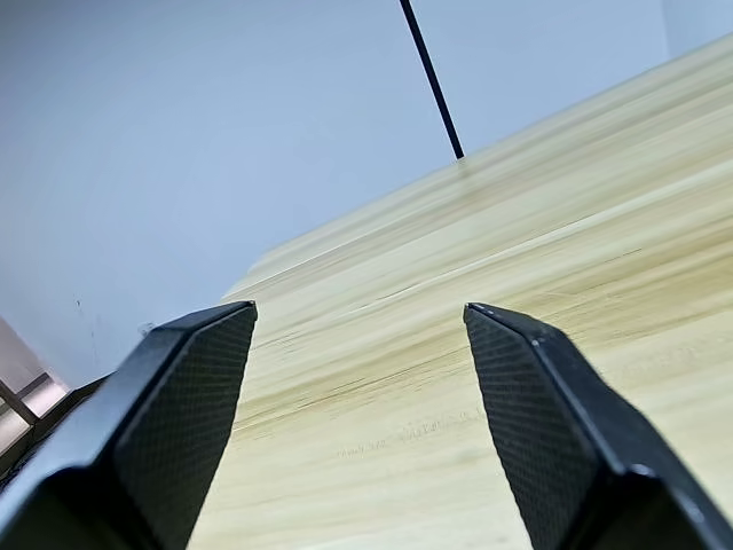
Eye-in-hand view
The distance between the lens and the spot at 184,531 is 6.6 centimetres.
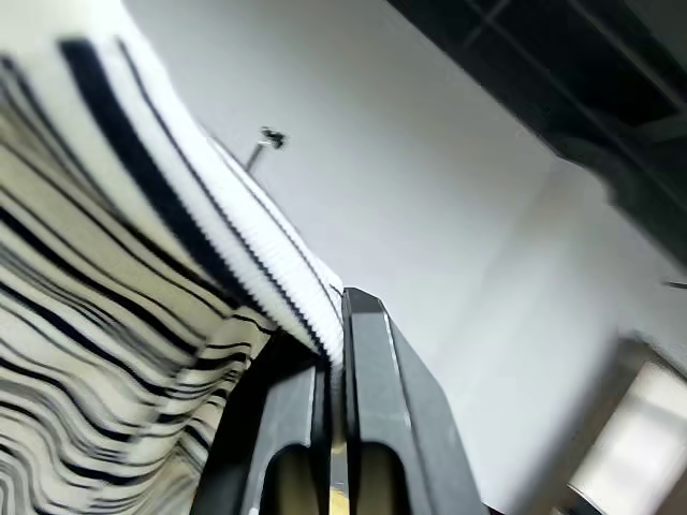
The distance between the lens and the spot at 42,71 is 7.0 centimetres.
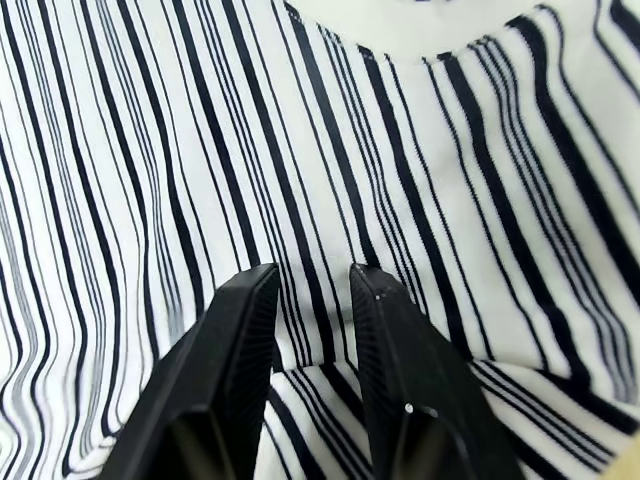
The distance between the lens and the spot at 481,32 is 8.5 centimetres.
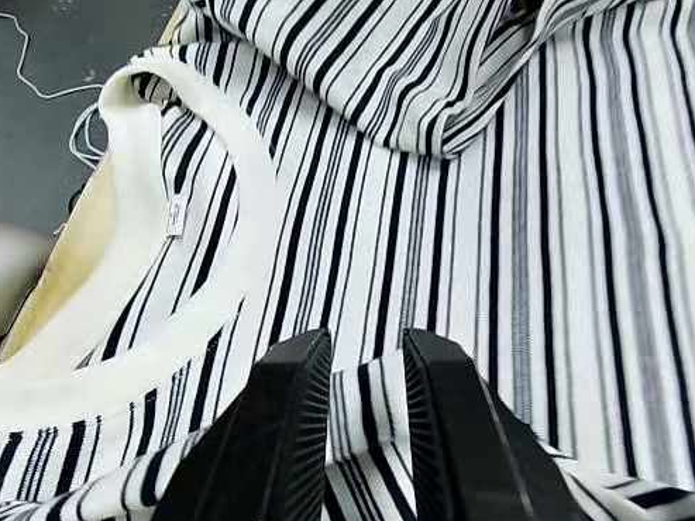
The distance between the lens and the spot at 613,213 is 14.8 centimetres.
